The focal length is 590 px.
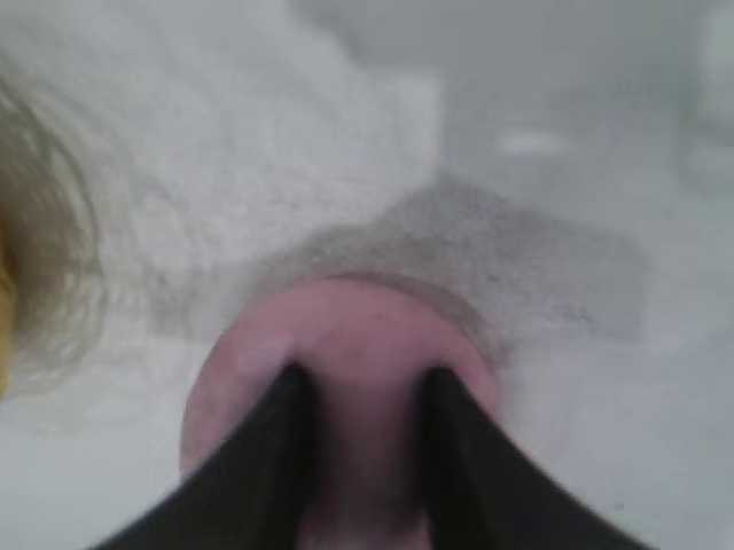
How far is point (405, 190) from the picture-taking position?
13.9 centimetres

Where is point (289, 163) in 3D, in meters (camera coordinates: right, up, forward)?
(-0.020, 0.024, 0.143)

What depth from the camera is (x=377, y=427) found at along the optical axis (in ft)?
0.39

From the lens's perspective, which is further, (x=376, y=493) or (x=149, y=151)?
(x=149, y=151)

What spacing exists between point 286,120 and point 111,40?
1.85 inches

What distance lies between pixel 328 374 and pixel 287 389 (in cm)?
1.4

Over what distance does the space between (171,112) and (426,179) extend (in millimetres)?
65

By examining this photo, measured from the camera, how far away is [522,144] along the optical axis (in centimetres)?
13.0

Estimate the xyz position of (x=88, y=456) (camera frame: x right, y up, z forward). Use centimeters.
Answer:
(-9.2, -6.3, 19.3)

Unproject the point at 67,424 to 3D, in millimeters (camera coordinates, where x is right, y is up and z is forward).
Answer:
(-97, -52, 190)

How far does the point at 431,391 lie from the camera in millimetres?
113

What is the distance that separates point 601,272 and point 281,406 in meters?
0.08

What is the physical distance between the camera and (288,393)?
4.21 inches

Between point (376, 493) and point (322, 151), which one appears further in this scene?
point (322, 151)

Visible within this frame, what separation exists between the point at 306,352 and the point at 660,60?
9.3 cm

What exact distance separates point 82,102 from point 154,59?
0.079ft

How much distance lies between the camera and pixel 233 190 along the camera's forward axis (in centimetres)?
14.9

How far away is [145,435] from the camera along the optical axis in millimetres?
184

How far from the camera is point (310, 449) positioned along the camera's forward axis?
113mm

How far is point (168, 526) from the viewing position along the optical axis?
69 millimetres

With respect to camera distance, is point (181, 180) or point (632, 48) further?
point (181, 180)
